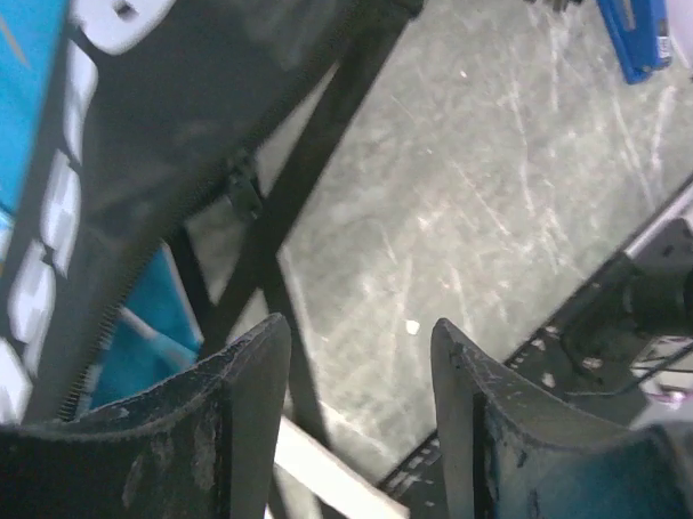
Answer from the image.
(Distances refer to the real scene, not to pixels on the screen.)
[INFO] est. distance the spot at [629, 408] to the spot at [299, 469]: 31cm
[INFO] deeper object, the spot at [95, 145] vs the spot at [638, 308]: the spot at [638, 308]
[INFO] proximity winner the spot at [386, 234] vs the spot at [299, 469]: the spot at [299, 469]
[INFO] distance camera to the spot at [279, 151]: 36cm
[INFO] deeper object, the spot at [629, 408] vs the spot at [117, 180]: the spot at [629, 408]
